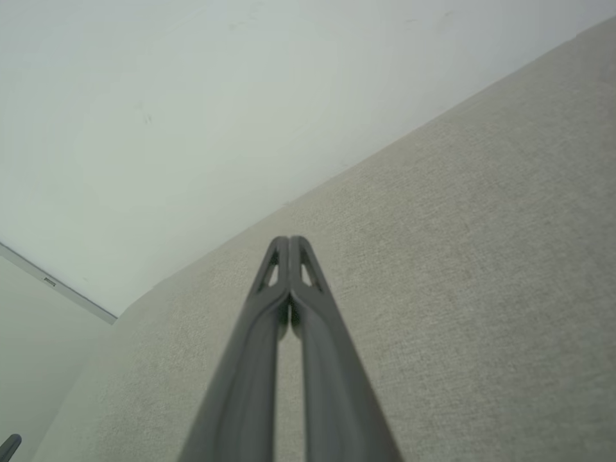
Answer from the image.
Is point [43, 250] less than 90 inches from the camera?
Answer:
yep
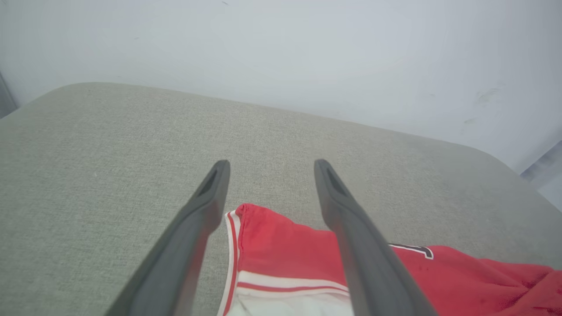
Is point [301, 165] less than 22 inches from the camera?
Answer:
yep
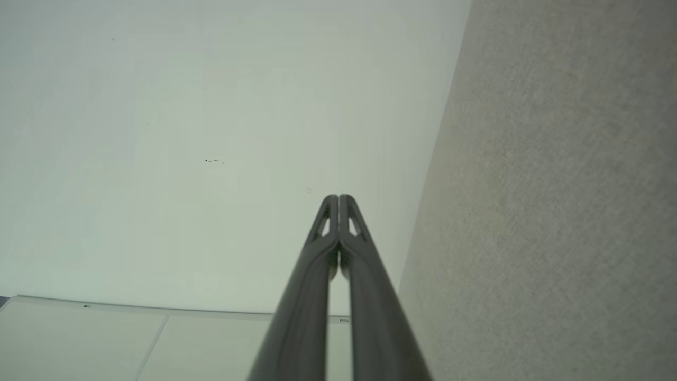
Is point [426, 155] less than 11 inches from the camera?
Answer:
nope
